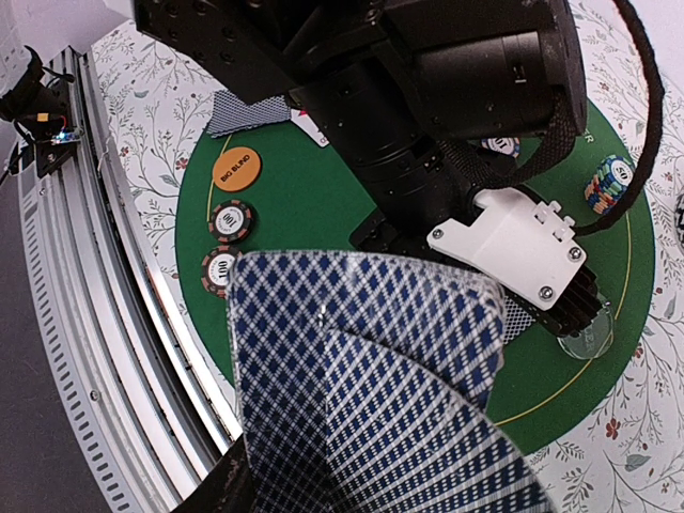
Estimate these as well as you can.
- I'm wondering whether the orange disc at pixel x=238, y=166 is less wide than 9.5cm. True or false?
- true
